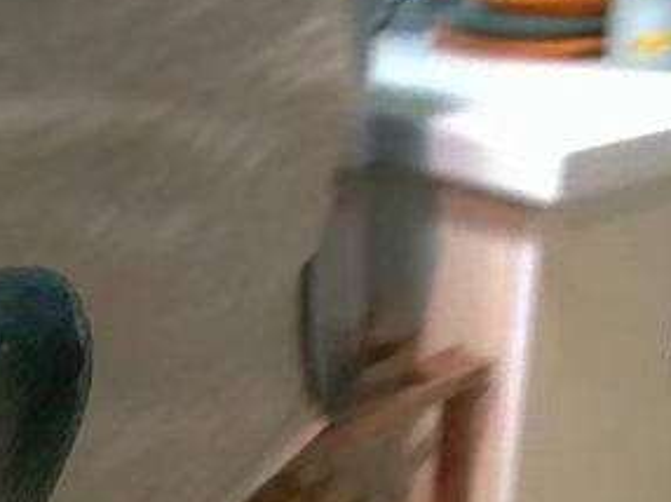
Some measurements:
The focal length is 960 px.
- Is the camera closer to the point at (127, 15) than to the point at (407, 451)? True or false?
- True.
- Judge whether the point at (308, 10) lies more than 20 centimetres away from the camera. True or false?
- True.
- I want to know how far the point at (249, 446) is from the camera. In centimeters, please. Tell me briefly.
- It's 45.4 centimetres away.
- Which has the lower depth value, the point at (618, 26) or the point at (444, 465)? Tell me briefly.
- That would be the point at (444, 465).
